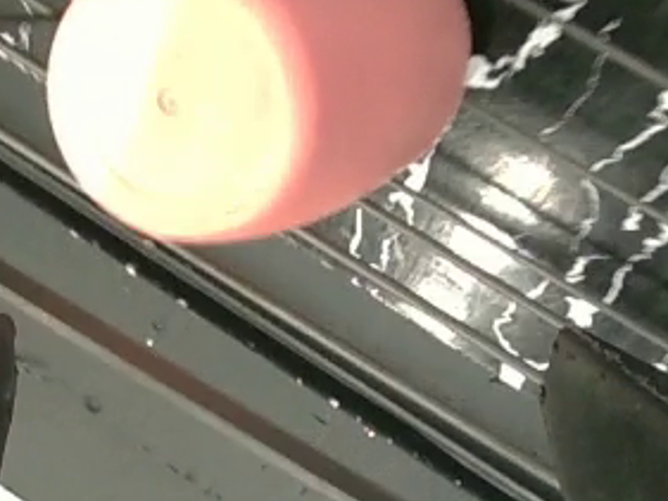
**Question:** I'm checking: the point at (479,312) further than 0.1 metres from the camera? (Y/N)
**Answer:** Y.

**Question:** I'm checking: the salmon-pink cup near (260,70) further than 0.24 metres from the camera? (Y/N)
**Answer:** N.

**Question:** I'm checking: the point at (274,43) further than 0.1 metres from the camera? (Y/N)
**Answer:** Y.

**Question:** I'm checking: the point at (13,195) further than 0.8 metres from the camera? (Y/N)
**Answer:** N.

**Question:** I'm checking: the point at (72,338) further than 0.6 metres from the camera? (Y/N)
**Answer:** N.

